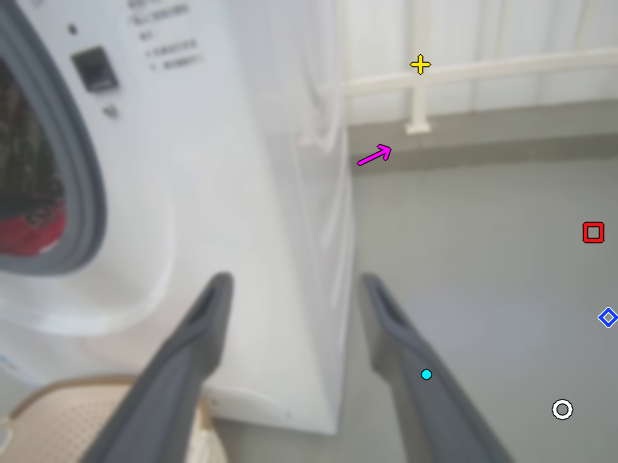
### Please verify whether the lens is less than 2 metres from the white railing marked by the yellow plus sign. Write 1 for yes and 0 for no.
1

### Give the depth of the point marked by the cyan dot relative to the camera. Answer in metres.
about 0.065 metres

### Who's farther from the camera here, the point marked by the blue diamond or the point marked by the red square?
the point marked by the red square

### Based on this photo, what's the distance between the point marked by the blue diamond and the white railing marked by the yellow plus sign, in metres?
about 0.681 metres

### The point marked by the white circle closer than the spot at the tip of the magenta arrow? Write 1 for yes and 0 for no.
1

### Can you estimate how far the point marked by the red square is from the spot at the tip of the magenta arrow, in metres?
about 0.488 metres

